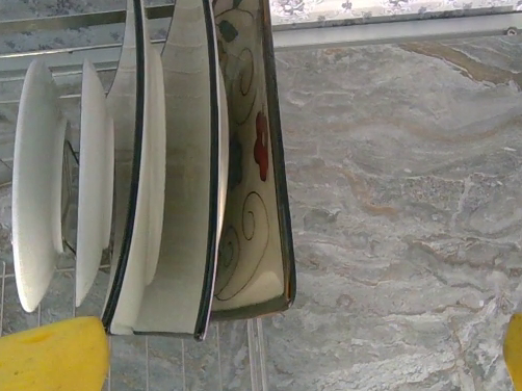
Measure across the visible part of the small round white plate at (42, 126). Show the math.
Actual size ≈ 16.2 cm
Edge pixels: (34, 309), (43, 63)
Size in the image = √((43 - 34)² + (309 - 63)²) = 246 px
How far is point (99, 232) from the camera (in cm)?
24.6
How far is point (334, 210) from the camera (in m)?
0.39
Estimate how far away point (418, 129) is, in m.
0.41
